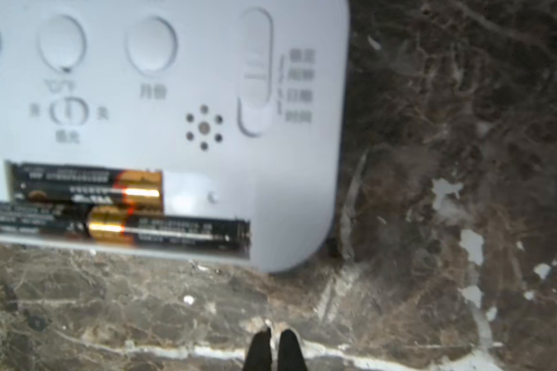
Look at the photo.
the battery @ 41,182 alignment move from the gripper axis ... 6.5cm to the left and 4.8cm up.
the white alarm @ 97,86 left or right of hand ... Left.
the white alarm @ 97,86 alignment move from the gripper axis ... 4.4cm to the left and 7.2cm up.
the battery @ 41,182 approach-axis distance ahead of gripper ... 0.9cm.
